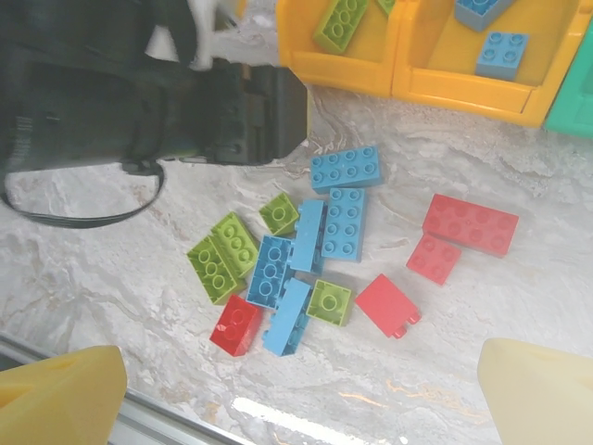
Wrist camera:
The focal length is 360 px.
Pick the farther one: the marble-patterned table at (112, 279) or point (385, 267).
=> marble-patterned table at (112, 279)
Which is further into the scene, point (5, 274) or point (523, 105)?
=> point (5, 274)
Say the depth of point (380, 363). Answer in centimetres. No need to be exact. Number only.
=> 30
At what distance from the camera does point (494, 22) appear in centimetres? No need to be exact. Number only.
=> 33
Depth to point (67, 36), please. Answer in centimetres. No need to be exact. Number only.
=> 12
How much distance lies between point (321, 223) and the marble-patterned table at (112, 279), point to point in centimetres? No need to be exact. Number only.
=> 27
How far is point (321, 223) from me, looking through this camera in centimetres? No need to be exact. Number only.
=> 32
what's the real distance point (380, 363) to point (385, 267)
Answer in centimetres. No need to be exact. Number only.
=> 8
